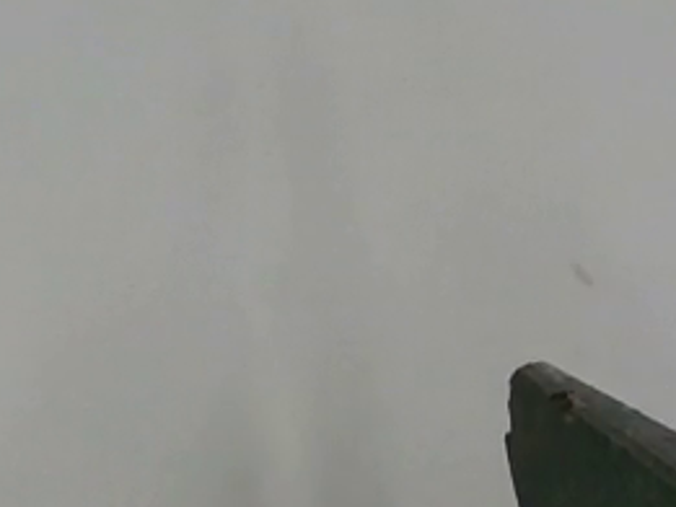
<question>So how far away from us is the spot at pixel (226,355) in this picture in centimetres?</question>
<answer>It's 37.3 cm away.</answer>
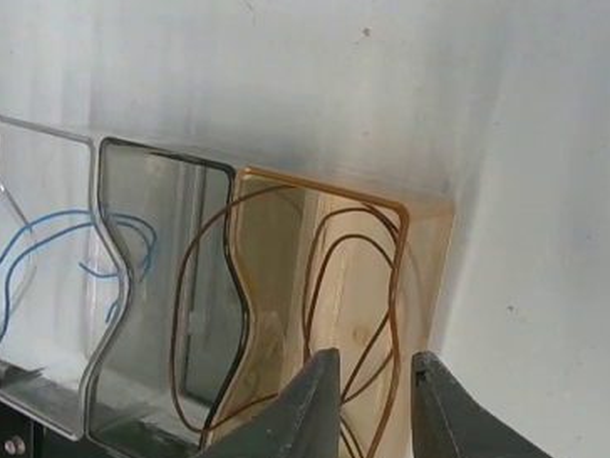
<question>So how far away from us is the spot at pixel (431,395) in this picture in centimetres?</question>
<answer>It's 10.6 cm away.</answer>
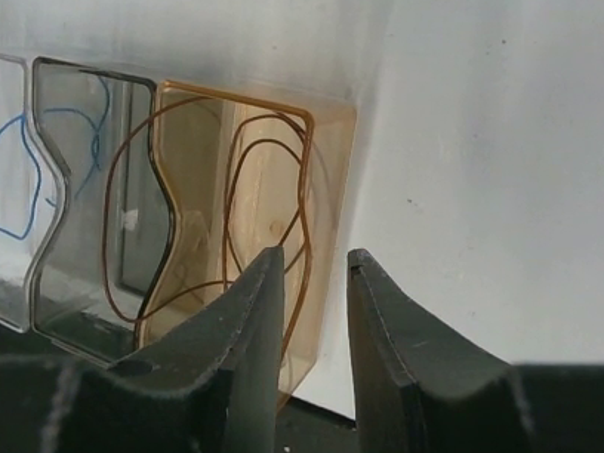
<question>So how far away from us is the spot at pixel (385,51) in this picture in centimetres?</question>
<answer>It's 28.2 cm away.</answer>
